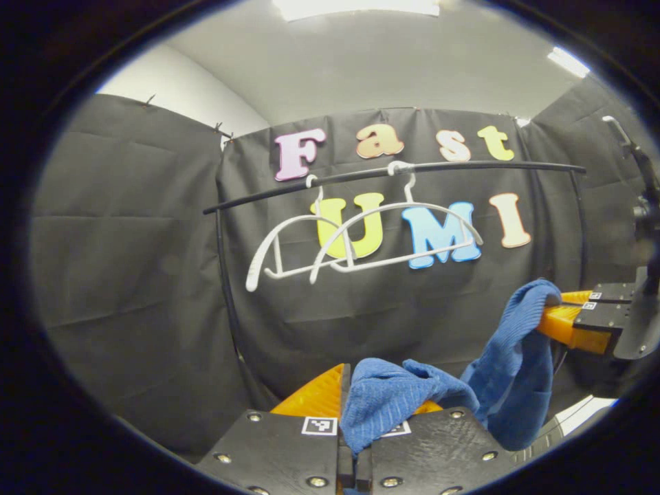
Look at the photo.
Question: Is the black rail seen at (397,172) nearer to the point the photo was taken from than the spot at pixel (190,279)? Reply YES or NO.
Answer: YES

